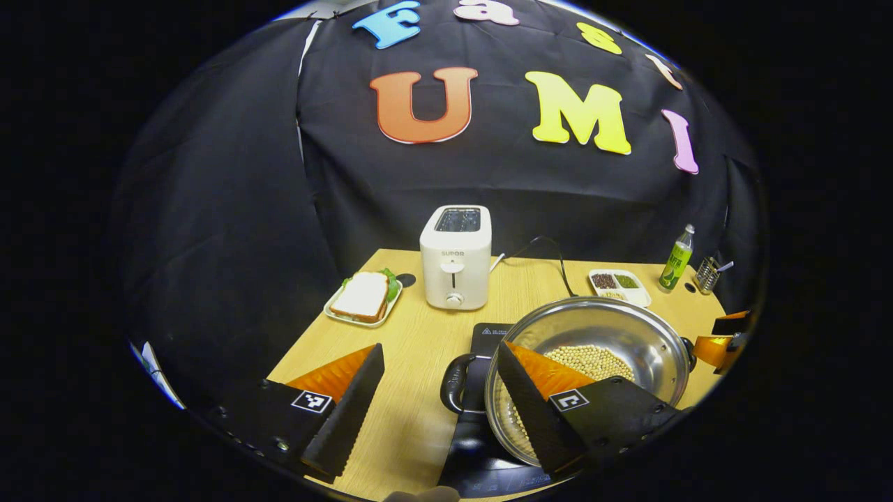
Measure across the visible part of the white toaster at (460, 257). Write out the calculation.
Physical span ≈ 10.3 cm
Edge pixels: (422, 257), (490, 257)
Span in pixels = 490 − 422 = 68 px
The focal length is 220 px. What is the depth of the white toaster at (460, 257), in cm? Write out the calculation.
Depth = focal length × physical span / span in pixels = 220 × 10.3 / 68 = 33.3 cm
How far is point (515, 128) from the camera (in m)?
0.462
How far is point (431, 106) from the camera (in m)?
0.461
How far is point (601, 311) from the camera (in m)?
0.235
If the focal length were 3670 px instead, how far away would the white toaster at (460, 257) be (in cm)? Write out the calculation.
Depth = focal length × physical span / span in pixels = 3670 × 10.3 / 68 = 555.9 cm
